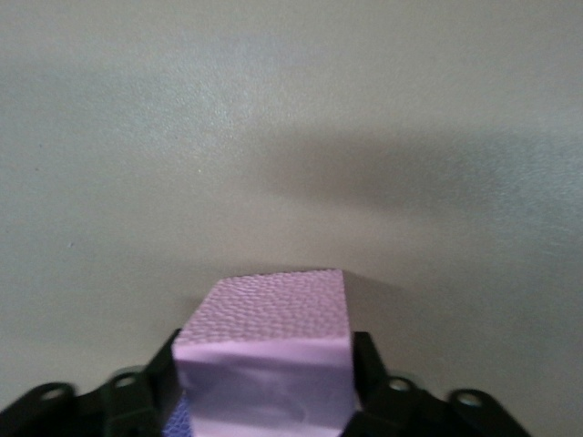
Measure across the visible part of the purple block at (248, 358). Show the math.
Real span ~ 5.8 cm
Opposite edges: (175, 363), (351, 352)
Span in the image = sqrt((351 - 175)**2 + (363 - 352)**2) = 176 px
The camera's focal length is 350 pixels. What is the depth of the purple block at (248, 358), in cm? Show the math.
Depth = focal length * real span / span in the image = 350 * 5.8 / 176 = 11.5 cm
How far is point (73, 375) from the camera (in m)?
0.194
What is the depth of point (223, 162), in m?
0.161
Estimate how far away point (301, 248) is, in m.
0.167
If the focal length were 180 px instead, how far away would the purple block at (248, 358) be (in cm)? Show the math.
Depth = focal length * real span / span in the image = 180 * 5.8 / 176 = 5.9 cm
